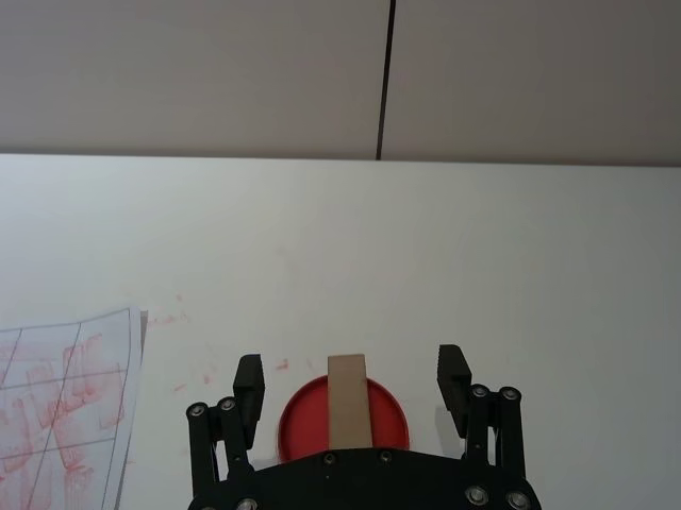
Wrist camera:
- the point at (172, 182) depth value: 0.357 m
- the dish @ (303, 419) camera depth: 0.216 m
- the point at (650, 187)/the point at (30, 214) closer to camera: the point at (30, 214)
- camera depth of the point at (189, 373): 0.253 m
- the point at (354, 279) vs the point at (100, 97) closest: the point at (354, 279)
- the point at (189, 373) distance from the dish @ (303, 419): 0.083 m
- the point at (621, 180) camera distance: 0.406 m
